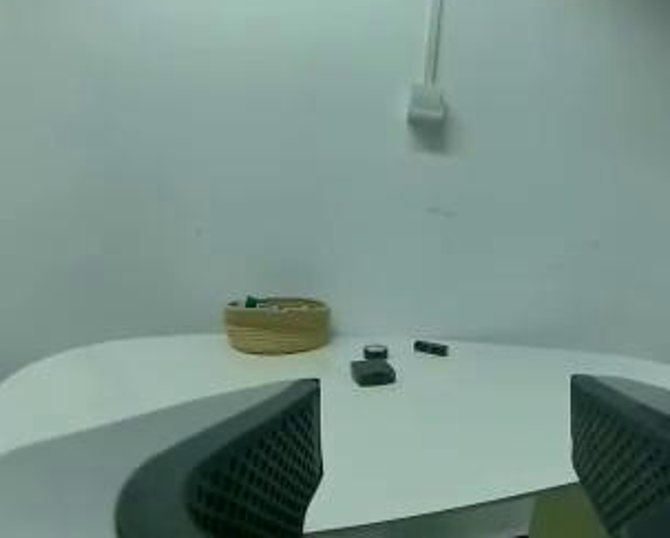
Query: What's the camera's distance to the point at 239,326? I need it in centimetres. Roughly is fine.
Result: Approx. 73 centimetres
